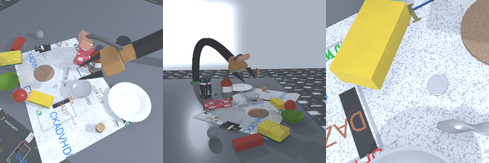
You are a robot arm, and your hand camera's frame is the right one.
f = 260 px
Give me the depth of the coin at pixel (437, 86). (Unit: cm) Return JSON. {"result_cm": 24.9}
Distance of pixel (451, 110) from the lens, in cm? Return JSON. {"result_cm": 23.7}
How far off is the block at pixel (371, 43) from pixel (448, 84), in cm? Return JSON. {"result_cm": 8.5}
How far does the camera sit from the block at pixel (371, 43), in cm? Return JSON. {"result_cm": 26.2}
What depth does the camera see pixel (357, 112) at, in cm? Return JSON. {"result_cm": 25.8}
